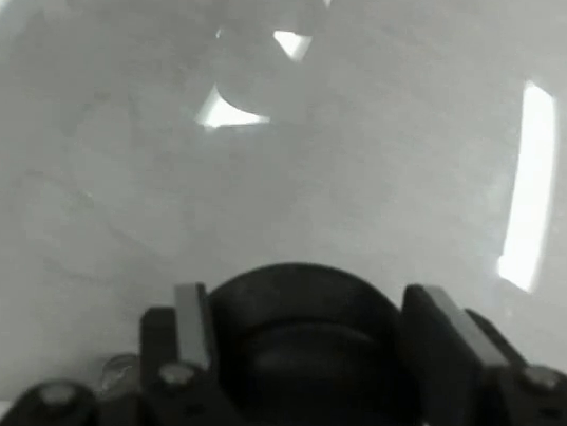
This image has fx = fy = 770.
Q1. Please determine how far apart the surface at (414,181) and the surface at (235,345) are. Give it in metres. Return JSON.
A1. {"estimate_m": 0.334}

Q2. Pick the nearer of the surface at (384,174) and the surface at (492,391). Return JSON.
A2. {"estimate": "surface at (492,391)"}

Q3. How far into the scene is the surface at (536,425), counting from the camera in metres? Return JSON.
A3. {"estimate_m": 0.115}

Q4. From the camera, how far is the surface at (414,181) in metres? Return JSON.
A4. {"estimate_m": 0.475}

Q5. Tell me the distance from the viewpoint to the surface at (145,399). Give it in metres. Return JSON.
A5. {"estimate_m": 0.120}

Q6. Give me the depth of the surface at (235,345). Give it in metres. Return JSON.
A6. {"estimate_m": 0.155}

